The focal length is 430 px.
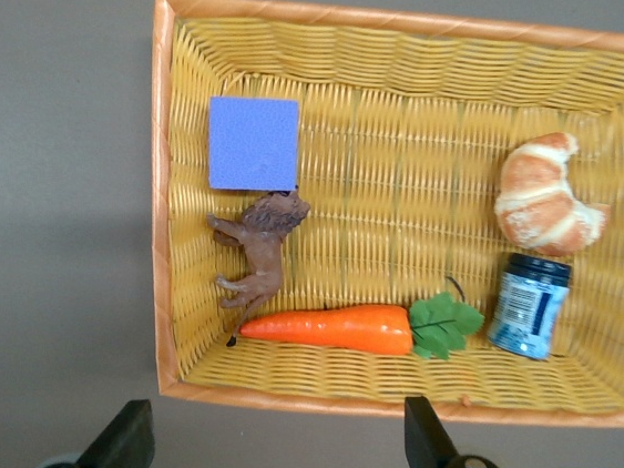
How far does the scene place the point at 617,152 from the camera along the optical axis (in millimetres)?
354

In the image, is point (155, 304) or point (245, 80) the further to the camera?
point (245, 80)

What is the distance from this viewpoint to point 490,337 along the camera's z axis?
13.91 inches

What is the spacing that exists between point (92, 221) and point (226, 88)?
0.16 meters

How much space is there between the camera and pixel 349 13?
285 mm

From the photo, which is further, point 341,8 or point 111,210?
point 111,210

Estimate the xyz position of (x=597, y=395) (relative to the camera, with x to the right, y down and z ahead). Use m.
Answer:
(0.237, 0.134, 0.350)

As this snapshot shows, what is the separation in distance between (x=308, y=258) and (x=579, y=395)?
0.825ft

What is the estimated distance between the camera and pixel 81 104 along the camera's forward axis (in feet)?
1.16

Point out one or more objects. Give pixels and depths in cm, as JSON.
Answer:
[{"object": "yellow tray", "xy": [167, 201], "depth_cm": 30.0}, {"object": "carrot", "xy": [334, 326], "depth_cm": 34.9}, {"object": "croissant", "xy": [545, 196], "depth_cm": 32.5}, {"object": "blue jar", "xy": [530, 306], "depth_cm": 33.5}, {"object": "purple block", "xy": [252, 142], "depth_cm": 29.4}]

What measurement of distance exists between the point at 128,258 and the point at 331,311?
180 mm

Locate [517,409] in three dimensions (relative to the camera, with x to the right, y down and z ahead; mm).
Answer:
(161, 138, 331)

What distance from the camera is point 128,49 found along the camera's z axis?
1.150 ft

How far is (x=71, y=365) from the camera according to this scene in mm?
374

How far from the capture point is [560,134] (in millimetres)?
336

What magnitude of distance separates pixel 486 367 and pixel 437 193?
0.15 m

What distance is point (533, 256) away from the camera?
0.34 meters

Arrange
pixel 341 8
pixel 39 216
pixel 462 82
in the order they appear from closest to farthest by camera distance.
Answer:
pixel 341 8 → pixel 462 82 → pixel 39 216
